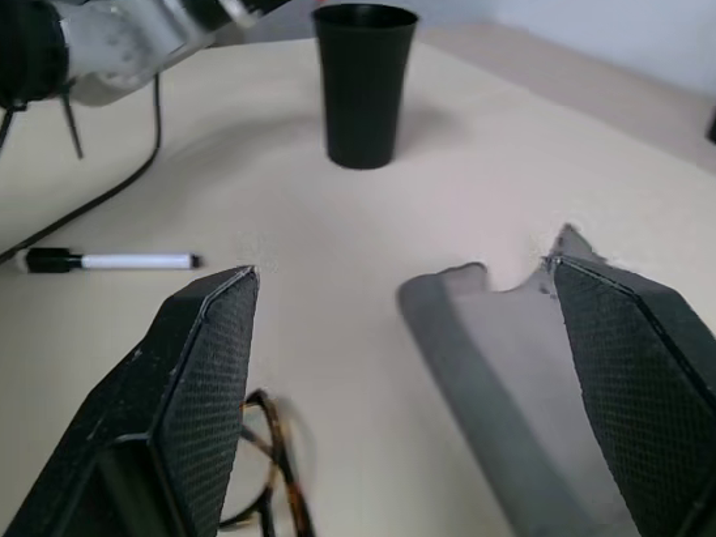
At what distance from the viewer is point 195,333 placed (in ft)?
0.235

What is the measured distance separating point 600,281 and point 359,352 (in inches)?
7.57

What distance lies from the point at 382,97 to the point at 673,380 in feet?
1.160

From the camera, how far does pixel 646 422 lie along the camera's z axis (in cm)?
7.1

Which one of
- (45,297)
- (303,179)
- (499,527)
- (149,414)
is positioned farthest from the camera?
(303,179)

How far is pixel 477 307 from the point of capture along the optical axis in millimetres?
292

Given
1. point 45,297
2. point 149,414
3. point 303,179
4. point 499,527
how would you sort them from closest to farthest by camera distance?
point 149,414 → point 499,527 → point 45,297 → point 303,179

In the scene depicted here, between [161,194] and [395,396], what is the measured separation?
0.243 m

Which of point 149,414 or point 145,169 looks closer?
point 149,414

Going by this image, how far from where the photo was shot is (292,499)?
20.6cm

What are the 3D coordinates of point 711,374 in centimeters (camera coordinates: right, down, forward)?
(4.3, 1.3, 6.3)

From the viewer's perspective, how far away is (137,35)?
318mm

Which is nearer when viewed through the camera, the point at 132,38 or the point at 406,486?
the point at 406,486

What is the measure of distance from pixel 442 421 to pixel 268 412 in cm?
7.9

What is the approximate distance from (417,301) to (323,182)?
0.167 metres

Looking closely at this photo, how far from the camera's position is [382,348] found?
0.887ft

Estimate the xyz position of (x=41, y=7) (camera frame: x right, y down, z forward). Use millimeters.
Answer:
(-172, -142, 272)

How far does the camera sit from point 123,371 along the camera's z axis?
66 millimetres

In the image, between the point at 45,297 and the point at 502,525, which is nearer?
the point at 502,525

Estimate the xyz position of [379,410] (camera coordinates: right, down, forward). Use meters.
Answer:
(0.010, 0.066, 0.240)

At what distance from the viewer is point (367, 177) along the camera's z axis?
1.359 feet

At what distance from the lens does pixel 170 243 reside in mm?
337

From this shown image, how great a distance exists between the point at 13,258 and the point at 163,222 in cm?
9.3
